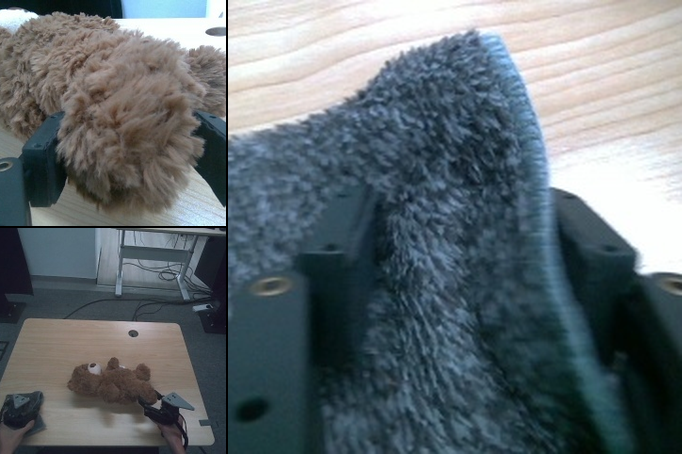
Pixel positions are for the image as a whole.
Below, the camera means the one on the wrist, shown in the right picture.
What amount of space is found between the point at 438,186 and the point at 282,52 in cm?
8.9

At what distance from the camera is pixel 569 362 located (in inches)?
3.03

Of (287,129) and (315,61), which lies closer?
(287,129)

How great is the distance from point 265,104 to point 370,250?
0.253ft

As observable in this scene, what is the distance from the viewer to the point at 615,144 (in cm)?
13.2

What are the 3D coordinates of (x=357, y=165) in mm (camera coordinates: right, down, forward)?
(-26, -17, 109)

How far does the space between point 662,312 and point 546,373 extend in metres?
0.024

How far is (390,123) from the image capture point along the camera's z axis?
0.110 meters

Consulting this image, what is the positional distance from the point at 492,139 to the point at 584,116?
51 mm

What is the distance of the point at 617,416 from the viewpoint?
2.87 inches

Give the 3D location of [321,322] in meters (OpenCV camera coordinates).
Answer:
(-0.026, 0.018, 0.077)

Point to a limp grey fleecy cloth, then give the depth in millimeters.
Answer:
(433, 189), 103 millimeters

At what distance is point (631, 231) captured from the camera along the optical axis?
0.120 m

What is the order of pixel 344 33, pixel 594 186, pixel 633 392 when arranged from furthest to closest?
pixel 344 33 → pixel 594 186 → pixel 633 392

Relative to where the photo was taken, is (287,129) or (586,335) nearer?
(586,335)

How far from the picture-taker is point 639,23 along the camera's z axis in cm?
15.7

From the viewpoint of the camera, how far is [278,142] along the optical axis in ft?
0.368

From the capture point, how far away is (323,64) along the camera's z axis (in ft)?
0.468

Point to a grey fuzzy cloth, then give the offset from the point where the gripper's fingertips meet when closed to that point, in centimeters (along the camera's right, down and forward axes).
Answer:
(423, 235), offset (-0.5, 0.7, -0.9)
